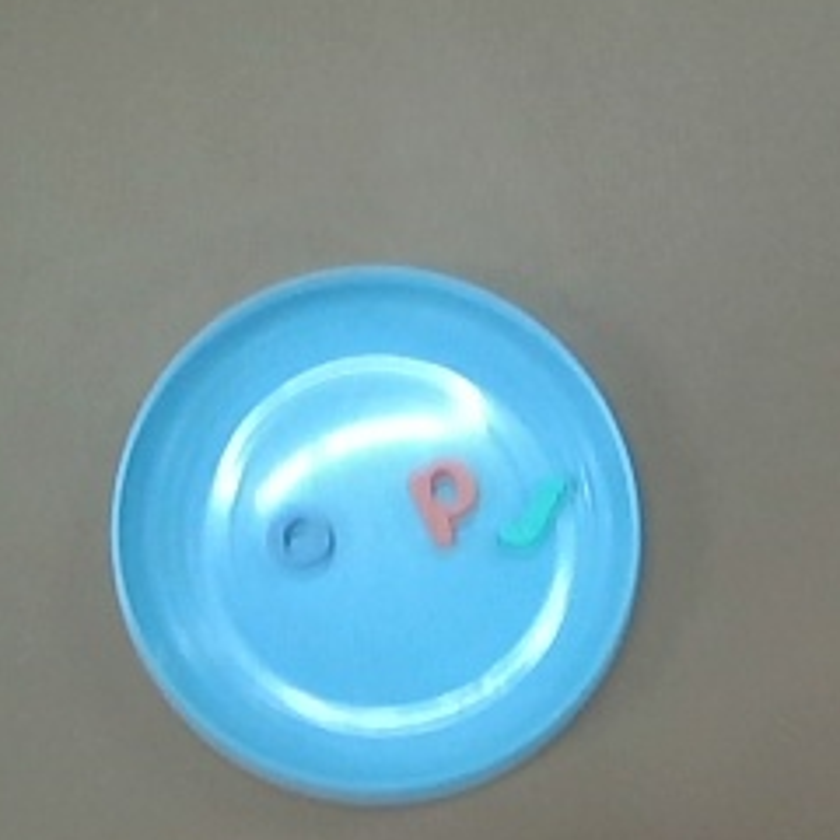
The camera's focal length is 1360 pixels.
> check: width of the blue plate at <376, 488> < 410 millimeters? (yes/no)
yes
> how far away is the blue plate at <376, 488> from the camera in this shot
(Unit: mm)
529
